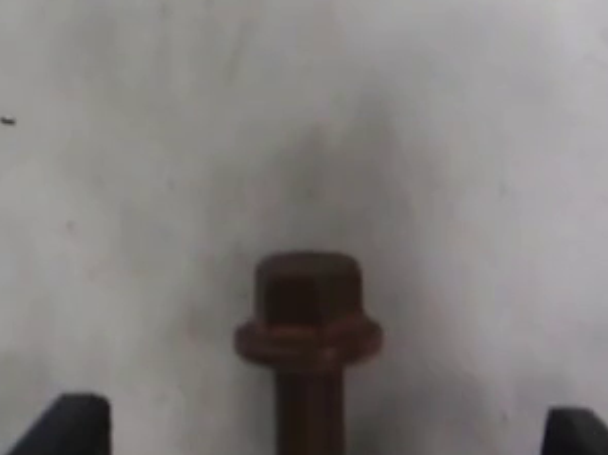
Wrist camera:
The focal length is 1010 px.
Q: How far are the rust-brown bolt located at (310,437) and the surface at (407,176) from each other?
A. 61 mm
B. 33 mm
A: B. 33 mm
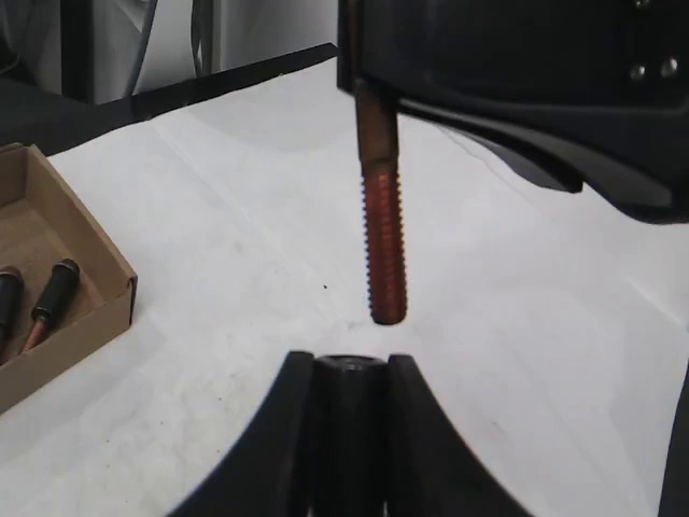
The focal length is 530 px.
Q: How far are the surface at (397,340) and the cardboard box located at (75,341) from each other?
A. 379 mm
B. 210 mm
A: B. 210 mm
